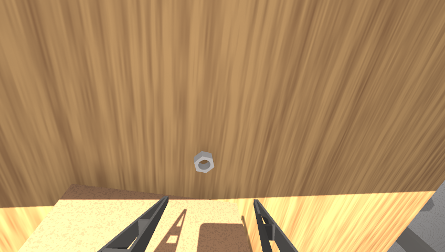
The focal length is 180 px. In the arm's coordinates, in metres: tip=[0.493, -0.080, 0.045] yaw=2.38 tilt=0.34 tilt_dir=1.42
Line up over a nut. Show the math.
Nut: at (203, 166)
Where the gripper would land: (203, 146)
Gap right in the picture ≈ -0.001 m
Gap up in the picture ≈ -0.022 m
Picture right, in the arm's axes = (cos(yaw), sin(yaw)) = (cos(2.38), sin(2.38)) = (-0.724, 0.690)
Picture up, in the arm's axes = (-sin(yaw), cos(yaw)) = (-0.690, -0.724)
Move = gap right · picture right + gap up · picture up = -0.001 · (-0.724, 0.690) + (-0.022) · (-0.690, -0.724) = (0.016, 0.015) m
New position = tip + move = (0.493, -0.080) + (0.016, 0.015) = (0.509, -0.065) m
Length of the move = √(0.016² + 0.015²) = 0.022 m
Lined up before the move (within 0.02 m)? 0.022 ≥ 0.02, so no
